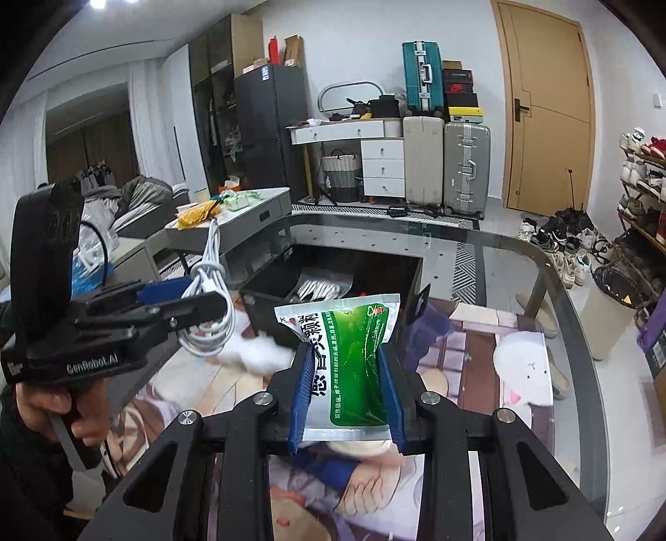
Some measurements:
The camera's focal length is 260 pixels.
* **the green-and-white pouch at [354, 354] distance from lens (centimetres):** 12
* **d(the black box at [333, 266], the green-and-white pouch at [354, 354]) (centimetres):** 23
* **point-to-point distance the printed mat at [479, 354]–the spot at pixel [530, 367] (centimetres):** 7
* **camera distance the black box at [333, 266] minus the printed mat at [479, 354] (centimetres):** 9
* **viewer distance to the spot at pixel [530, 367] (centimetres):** 22
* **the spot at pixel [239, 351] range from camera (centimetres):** 26
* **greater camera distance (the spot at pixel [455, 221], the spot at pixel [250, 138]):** spot at pixel [250, 138]
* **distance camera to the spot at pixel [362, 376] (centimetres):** 12
